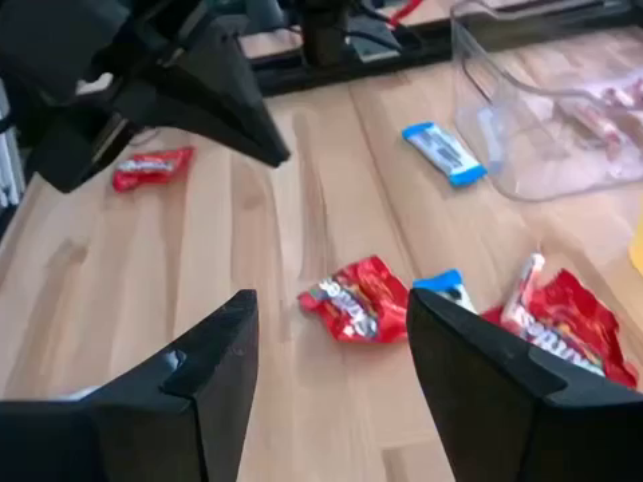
[request] At what distance from the camera does the spot at pixel x=217, y=200 appear? A rough figure will do. Spell it out.
[reply] forty-one centimetres
[request] camera to the spot at pixel x=54, y=322 distance pls
A rough figure will do. Spell it out.
[reply] thirty-four centimetres
[request] Which is closest to the camera between the spot at pixel x=356, y=22 and the spot at pixel x=512, y=453?
[reply] the spot at pixel x=512, y=453
[request] Looking at this photo, is the spot at pixel x=19, y=247 or the spot at pixel x=635, y=265 farther from where the picture was taken?
[reply] the spot at pixel x=19, y=247
[request] Has the spot at pixel x=288, y=55 got more than 32 centimetres of space between it and the camera?
[reply] yes
